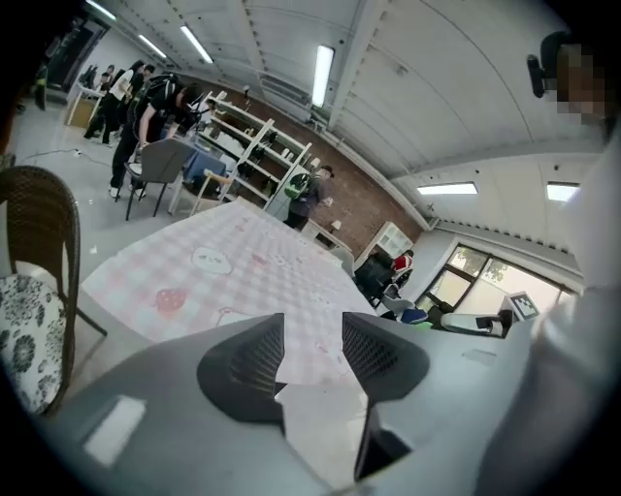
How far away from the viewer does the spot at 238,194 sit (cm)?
306.7 cm.
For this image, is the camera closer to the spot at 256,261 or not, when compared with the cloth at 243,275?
No.
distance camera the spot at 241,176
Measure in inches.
108.9 in.
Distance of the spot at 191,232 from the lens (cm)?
25.5 cm.
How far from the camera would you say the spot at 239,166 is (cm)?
249.8 cm.
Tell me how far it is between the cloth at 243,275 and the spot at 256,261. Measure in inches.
3.2 in.
